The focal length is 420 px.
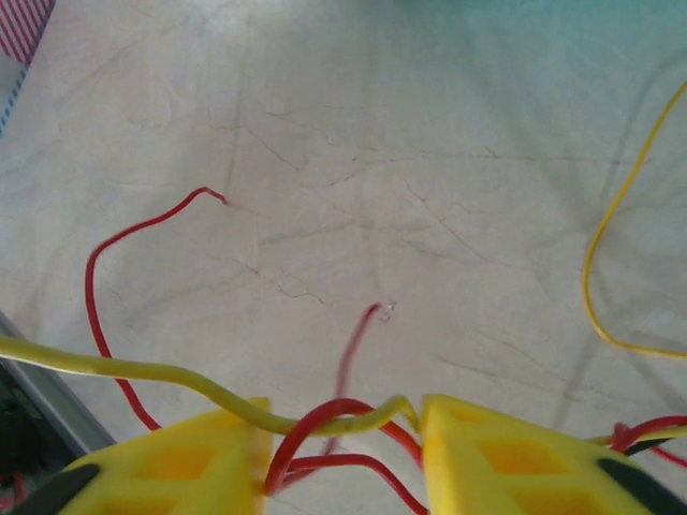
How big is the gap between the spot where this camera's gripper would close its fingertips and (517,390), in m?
0.11

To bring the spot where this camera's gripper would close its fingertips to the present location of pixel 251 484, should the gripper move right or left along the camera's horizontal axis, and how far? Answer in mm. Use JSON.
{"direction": "left", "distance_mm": 17}

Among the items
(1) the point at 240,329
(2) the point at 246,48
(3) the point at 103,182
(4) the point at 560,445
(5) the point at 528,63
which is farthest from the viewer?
(3) the point at 103,182

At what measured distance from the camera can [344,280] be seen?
226mm

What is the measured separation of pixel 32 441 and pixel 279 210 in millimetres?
272

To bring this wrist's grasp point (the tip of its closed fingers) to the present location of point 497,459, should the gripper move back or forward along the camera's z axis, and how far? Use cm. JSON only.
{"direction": "back", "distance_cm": 2.3}

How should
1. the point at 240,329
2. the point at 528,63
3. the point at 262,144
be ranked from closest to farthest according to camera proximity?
the point at 528,63 < the point at 240,329 < the point at 262,144

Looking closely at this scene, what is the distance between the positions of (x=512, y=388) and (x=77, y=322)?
0.32 m

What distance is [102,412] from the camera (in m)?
0.30

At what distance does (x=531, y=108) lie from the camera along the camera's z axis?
19.5 cm

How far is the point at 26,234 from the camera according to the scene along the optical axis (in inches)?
15.90

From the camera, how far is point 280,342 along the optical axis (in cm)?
23.8

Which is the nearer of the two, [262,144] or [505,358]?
[505,358]

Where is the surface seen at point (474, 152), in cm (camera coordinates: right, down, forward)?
(6.6, -5.2, 20.5)

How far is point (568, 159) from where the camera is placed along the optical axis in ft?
0.60

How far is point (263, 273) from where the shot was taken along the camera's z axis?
0.832ft

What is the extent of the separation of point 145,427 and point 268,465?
22.9 cm

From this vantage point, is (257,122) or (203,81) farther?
(203,81)

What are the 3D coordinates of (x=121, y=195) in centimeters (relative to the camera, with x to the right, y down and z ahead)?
(-17.5, -5.1, 33.9)

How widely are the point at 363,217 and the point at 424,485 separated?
0.435ft

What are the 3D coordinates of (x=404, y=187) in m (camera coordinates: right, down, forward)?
(0.034, -0.037, 0.220)

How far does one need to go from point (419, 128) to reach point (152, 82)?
247 mm

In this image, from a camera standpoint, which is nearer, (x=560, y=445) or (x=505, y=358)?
(x=560, y=445)

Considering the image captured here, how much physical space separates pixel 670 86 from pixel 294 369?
0.21m

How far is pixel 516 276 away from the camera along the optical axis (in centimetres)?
18.5

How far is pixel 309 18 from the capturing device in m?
0.28

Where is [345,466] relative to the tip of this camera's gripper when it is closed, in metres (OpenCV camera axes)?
(0.002, 0.067, 0.113)
